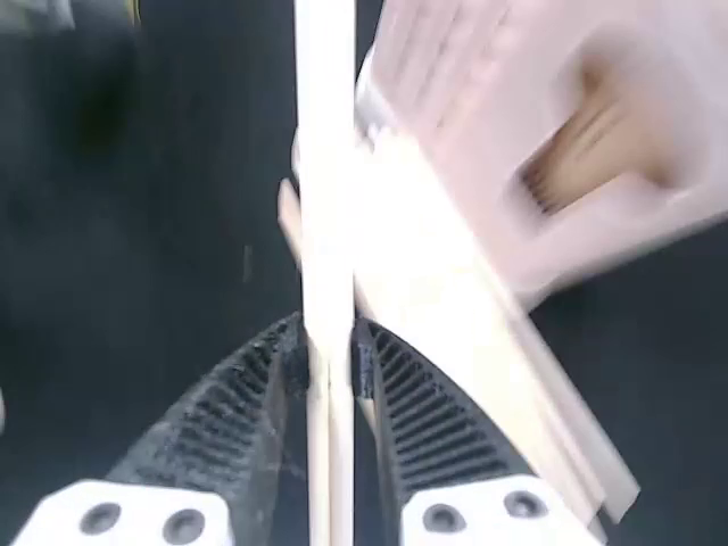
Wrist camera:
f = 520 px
**Camera distance of the spot at pixel <112, 129>? Reply in plain English.**
Around 24.2 centimetres.

**Hey, which is nearer the camera, the spot at pixel <241, 178> or the spot at pixel <548, 243>? Reply in plain English.**
Closer: the spot at pixel <548, 243>

**Quick check: how far is the spot at pixel <241, 178> from the spot at pixel <548, 243>? Reply in plain English.**
It's about 14.2 centimetres.

**i need the depth for the spot at pixel <405, 92>
Reply in plain English.**
I'd estimate 22.8 centimetres.

**How far off is the spot at pixel <258, 299> from whoever took this picture? Reply in plain English.**
Its depth is about 23.5 centimetres.

**Compute the depth of the spot at pixel <55, 404> in camera coordinates. Reply in plain English.**
Roughly 21.4 centimetres.

